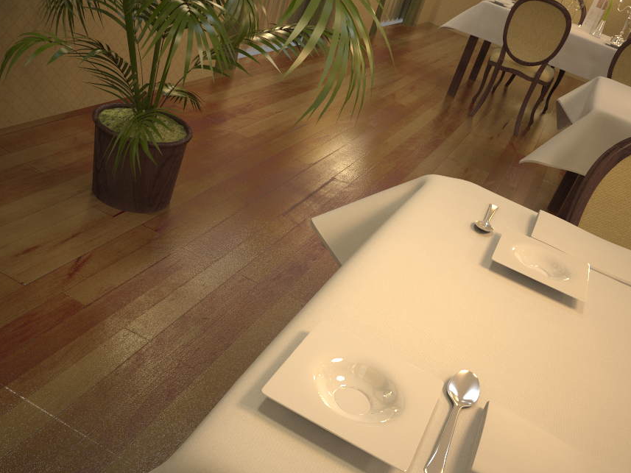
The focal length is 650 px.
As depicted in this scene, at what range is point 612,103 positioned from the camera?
110 inches

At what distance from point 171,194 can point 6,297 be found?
0.80m

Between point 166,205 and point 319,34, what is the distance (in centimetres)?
109

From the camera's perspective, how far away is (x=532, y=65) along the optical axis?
15.5ft

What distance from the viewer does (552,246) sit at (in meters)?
1.21

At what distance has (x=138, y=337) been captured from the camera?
71.4 inches

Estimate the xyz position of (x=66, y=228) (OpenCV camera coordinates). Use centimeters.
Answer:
(-82, -3, 217)

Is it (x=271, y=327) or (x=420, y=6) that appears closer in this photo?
(x=271, y=327)

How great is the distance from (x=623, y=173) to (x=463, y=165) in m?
2.38

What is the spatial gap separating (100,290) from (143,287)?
0.13m

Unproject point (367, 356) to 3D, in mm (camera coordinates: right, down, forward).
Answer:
(59, 136, 739)

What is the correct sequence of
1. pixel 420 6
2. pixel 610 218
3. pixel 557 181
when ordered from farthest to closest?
1. pixel 420 6
2. pixel 557 181
3. pixel 610 218

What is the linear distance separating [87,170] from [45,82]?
50 cm

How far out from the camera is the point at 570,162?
2635 mm

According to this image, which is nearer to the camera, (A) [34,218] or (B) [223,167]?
(A) [34,218]

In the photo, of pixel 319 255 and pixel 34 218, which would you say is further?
pixel 319 255

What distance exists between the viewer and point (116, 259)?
6.89 ft

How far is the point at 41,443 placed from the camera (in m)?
1.43

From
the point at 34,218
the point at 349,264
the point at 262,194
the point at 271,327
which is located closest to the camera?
the point at 349,264

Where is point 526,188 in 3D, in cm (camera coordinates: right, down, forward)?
(126, -29, 390)

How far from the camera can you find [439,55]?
267 inches

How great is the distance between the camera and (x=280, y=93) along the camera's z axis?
411 cm

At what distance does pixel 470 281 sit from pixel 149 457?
0.89 meters
